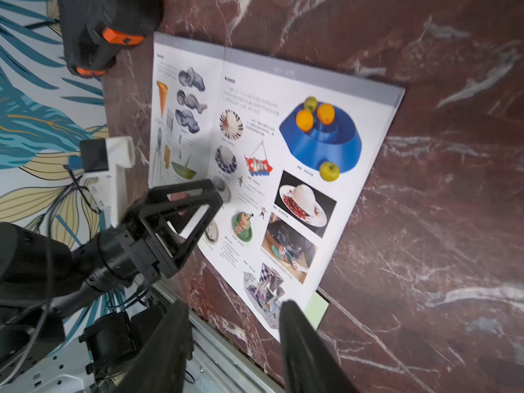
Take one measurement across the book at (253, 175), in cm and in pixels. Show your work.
Real size ≈ 26.1 cm
Endpoints: (228, 284), (280, 59)
Size in the image = sqrt((280 - 228)^2 + (284 - 59)^2) = 231 px
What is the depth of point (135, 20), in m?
0.333
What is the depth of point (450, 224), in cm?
14.8
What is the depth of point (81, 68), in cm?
52.9
